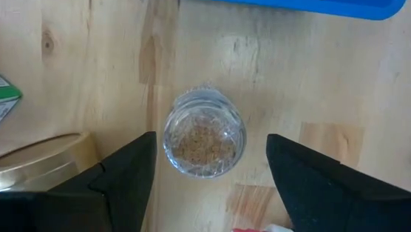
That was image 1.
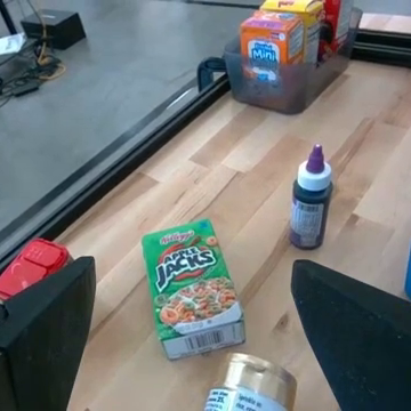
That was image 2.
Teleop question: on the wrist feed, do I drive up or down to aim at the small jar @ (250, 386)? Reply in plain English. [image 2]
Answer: Down, as the camera sees it.
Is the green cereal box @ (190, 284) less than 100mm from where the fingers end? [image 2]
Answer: No
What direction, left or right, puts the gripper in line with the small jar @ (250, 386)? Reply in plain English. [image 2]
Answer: I'm going with right.
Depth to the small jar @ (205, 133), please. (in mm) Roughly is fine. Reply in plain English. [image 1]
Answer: Roughly 90mm from the viewpoint.
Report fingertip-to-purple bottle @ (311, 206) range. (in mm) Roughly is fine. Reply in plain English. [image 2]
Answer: I'd put it at 259mm.
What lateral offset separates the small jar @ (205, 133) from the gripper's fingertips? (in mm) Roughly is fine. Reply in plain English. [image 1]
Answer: My estimate is 5mm left.
